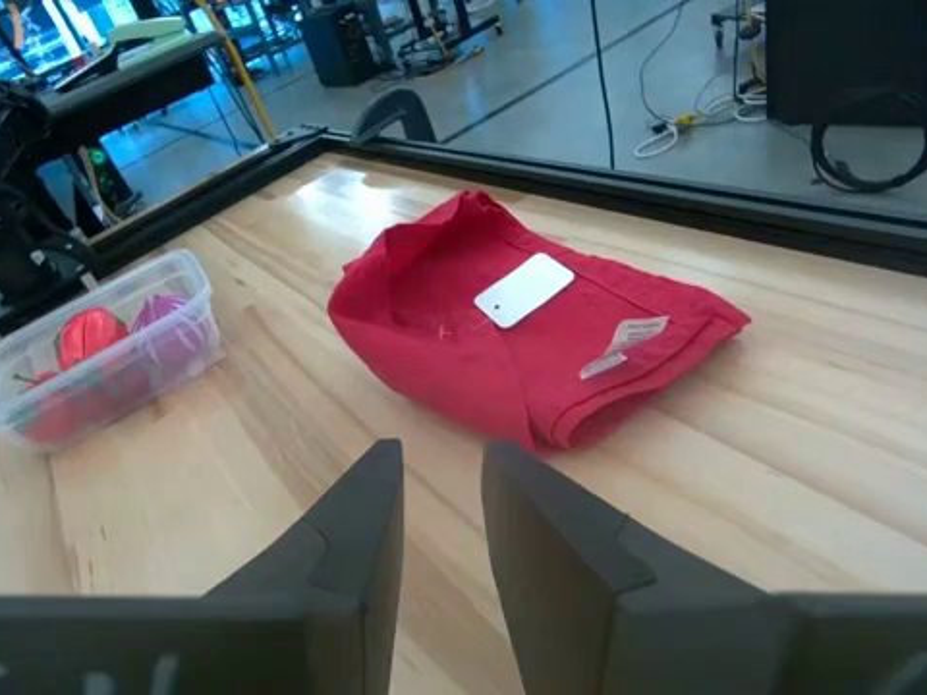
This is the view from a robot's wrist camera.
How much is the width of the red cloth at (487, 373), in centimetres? Close to 16.4 cm.
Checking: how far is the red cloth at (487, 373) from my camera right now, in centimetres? Approximately 29.1 cm.
